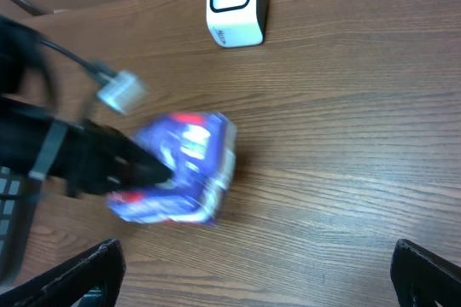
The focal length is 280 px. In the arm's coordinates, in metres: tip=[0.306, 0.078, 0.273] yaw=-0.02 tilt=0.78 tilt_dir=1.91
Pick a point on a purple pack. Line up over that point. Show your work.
Purple pack: pixel (189, 139)
Spot straight below the gripper: (330, 240)
Error right in the picture: about -0.138 m
Error up in the picture: about 0.111 m
Picture right, in the arm's axes = (cos(yaw), sin(yaw)) = (cos(-0.02), sin(-0.02)) = (1.000, -0.020)
Picture up, in the arm's axes = (-sin(yaw), cos(yaw)) = (0.020, 1.000)
Move = error right * picture right + error up * picture up = -0.138 * (1.000, -0.020) + 0.111 * (0.020, 1.000) = (-0.136, 0.114) m
Target = tip + move = (0.306, 0.078) + (-0.136, 0.114) = (0.170, 0.192) m
Distance to move = sqrt((-0.136)^2 + 0.114^2) = 0.177 m
Lined up before moving (within 0.02 m)? 0.177 >= 0.02, so no
